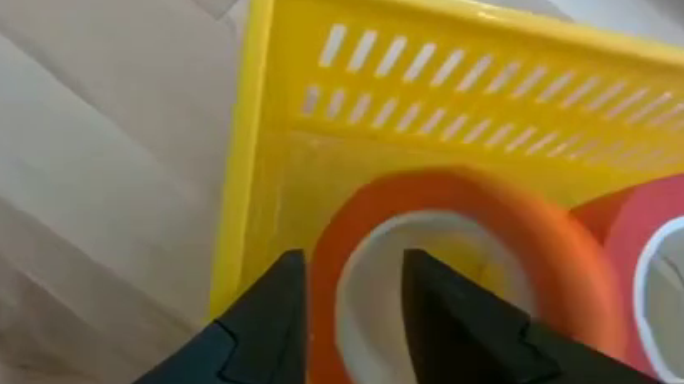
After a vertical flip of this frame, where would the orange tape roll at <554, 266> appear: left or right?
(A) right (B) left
(A) right
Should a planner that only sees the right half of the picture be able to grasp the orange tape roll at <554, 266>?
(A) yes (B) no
(A) yes
